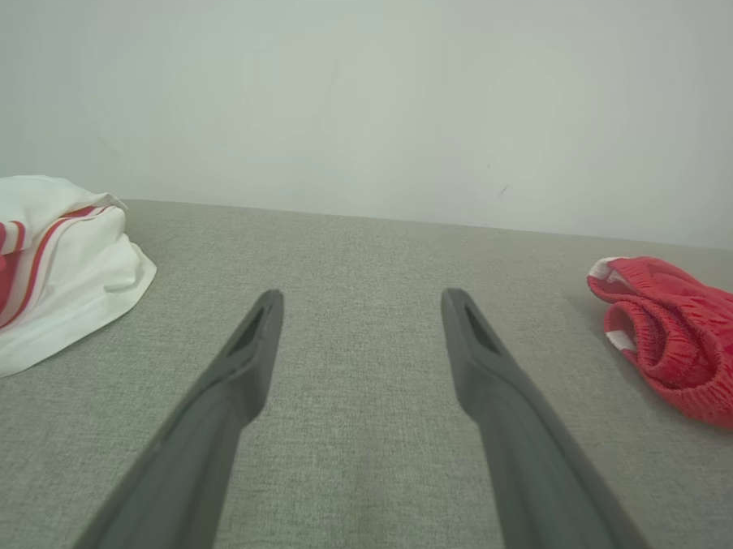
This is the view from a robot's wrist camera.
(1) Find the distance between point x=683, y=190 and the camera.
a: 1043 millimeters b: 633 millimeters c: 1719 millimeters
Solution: b
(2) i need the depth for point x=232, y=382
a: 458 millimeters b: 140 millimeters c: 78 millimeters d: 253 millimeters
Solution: c
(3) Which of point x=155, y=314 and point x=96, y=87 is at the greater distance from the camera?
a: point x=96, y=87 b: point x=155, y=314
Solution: a
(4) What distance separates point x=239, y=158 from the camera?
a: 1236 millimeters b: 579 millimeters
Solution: b
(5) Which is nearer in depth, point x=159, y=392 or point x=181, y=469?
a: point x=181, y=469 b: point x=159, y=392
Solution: a
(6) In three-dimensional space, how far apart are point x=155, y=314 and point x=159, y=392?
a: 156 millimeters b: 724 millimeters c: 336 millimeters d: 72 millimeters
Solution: d
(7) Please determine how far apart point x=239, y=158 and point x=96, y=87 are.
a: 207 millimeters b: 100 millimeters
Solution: a
